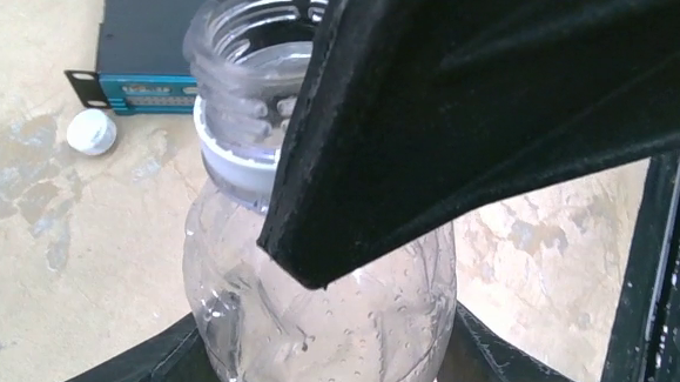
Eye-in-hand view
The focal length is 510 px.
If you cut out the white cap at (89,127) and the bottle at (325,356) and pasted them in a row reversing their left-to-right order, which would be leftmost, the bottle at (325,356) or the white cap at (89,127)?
the bottle
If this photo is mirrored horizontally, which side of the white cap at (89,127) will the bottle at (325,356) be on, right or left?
left
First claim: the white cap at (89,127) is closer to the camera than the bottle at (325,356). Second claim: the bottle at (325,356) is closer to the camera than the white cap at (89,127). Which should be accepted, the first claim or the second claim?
the second claim
